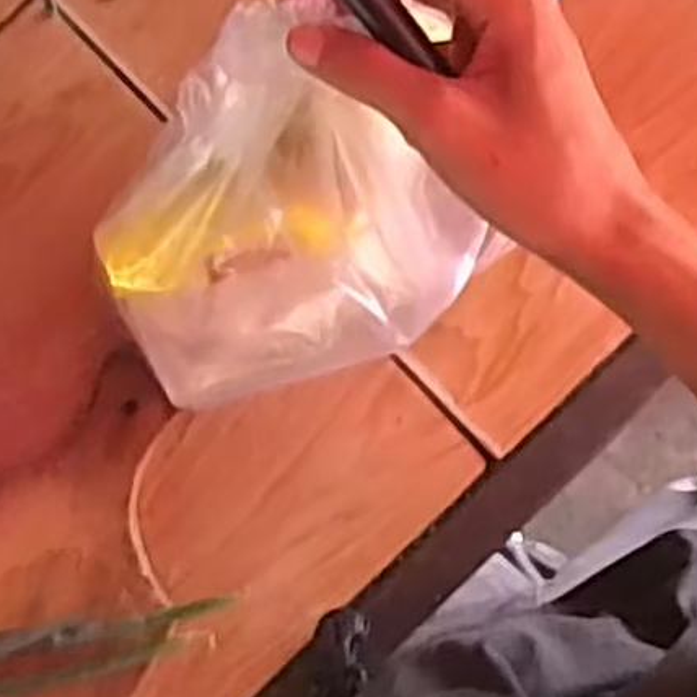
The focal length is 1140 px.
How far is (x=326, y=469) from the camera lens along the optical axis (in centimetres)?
65.8

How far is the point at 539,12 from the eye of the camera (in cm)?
37.6

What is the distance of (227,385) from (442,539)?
0.486 feet

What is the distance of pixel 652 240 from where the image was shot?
14.84 inches

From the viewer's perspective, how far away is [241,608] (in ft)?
2.121

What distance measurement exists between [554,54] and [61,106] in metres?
0.406

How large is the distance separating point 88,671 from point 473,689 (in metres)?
0.247

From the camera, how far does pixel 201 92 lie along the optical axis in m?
0.456

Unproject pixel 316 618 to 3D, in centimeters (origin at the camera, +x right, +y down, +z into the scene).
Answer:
(-1.8, 15.2, 64.4)

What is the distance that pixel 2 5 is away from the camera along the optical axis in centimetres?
70.0

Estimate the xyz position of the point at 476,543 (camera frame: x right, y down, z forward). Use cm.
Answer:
(7.2, 10.9, 63.9)

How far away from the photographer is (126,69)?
0.691 meters

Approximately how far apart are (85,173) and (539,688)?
398mm

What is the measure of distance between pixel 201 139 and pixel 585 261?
169 millimetres

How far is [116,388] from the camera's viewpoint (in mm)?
669

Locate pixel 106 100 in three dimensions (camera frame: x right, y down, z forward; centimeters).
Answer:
(-14.6, -15.0, 69.2)

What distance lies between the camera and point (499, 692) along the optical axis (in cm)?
50.1
